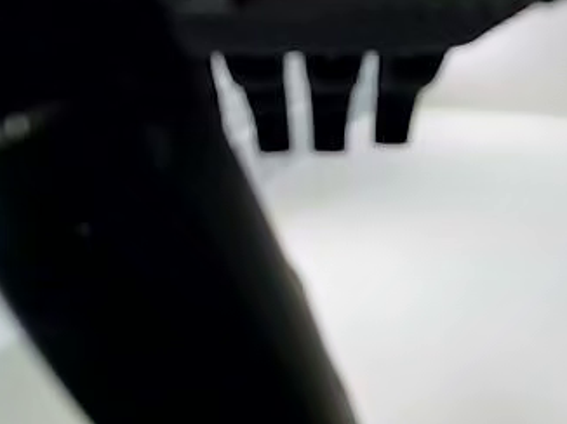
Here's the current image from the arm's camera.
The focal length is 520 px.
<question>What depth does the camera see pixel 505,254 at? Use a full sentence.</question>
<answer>The camera sees pixel 505,254 at a depth of 1055 mm.</answer>
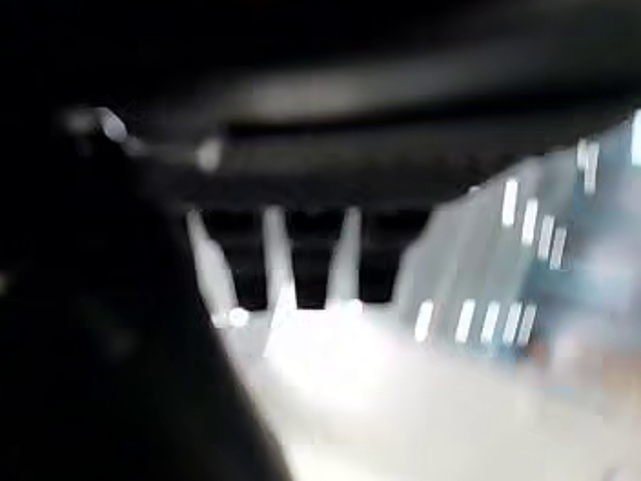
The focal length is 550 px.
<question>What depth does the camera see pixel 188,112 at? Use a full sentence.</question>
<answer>The camera sees pixel 188,112 at a depth of 50 mm.</answer>
